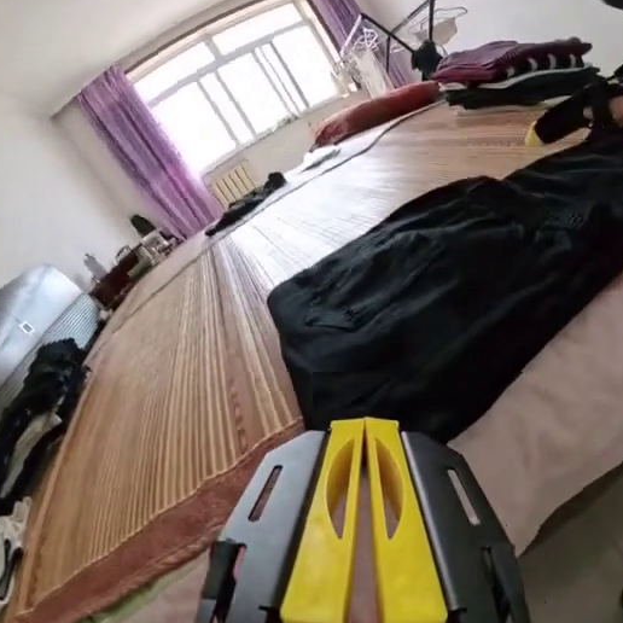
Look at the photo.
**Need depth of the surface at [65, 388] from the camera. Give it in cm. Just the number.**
106.8

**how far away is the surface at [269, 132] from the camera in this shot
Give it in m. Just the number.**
5.176

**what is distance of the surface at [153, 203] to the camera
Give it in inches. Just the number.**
197.4

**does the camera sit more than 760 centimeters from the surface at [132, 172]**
No.

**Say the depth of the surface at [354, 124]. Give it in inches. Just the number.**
81.6

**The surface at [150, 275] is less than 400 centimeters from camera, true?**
Yes.

